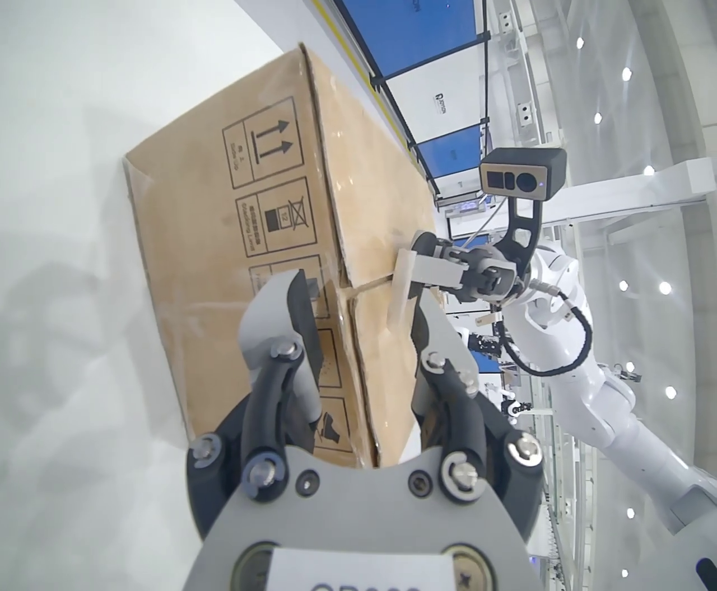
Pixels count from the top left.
Query: Give an estimate of the distance between the point at x=108, y=477 and the box at x=225, y=235. I need it in centimeters.
Result: 17.5 centimetres.
Query: Which has more distance from the camera: the box at x=225, y=235 or the point at x=629, y=47?
Result: The point at x=629, y=47.
Query: depth of the point at x=157, y=169
I need it in centimeters.
Result: 16.9 centimetres.
Query: what is distance between the point at x=253, y=110 and the point at x=378, y=378
I need it in centimeters.
Result: 16.1 centimetres.
Query: How much more distant from the viewpoint is the point at x=475, y=286 than the point at x=378, y=378? I need it in centimeters.
Result: 8.0 centimetres.
Query: In this picture, how far from the camera is the point at x=108, y=477? I need it in centimeters.
Result: 15.9 centimetres.
